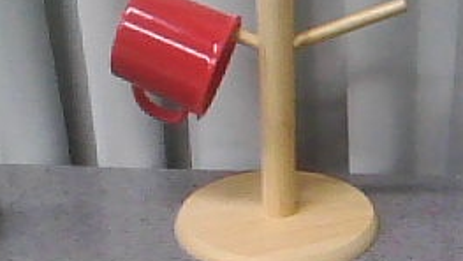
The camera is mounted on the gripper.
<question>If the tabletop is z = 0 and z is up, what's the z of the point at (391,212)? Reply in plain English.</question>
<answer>It's 0.000 m up.</answer>
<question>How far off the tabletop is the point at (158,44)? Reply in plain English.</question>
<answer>It's 0.141 m up.</answer>
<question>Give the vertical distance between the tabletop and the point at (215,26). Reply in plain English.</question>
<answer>Its height is 0.150 m.</answer>
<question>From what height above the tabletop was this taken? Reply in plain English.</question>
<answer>The camera is at 0.308 m.</answer>
